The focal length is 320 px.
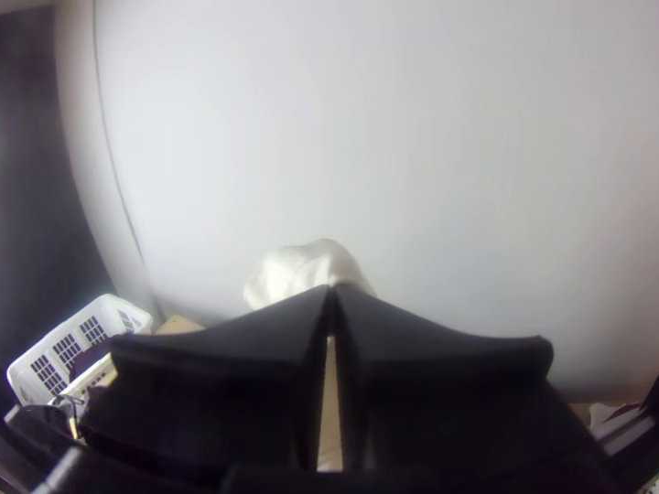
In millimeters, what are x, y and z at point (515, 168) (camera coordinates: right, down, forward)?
(269, -106, 387)

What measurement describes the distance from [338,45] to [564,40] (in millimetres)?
346

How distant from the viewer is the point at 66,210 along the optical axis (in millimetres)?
1149

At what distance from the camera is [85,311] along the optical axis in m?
0.867

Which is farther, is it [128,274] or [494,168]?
[128,274]

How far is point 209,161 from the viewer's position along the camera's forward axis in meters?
0.652

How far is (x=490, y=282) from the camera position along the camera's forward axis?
491 millimetres

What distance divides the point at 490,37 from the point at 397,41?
0.136 meters

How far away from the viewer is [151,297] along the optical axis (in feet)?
3.825

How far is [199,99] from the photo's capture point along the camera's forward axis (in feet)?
1.919

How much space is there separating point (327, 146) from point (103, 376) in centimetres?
78.2

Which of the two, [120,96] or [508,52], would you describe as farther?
[120,96]

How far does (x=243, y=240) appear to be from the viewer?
71.5 centimetres

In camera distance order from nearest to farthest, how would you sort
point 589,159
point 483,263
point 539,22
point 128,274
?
point 539,22 < point 589,159 < point 483,263 < point 128,274

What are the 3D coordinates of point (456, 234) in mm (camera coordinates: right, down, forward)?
(204, -17, 480)

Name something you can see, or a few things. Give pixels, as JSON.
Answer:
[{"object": "t-shirt", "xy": [300, 271]}]

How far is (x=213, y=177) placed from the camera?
2.187 feet

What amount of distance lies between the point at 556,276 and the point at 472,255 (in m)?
0.162
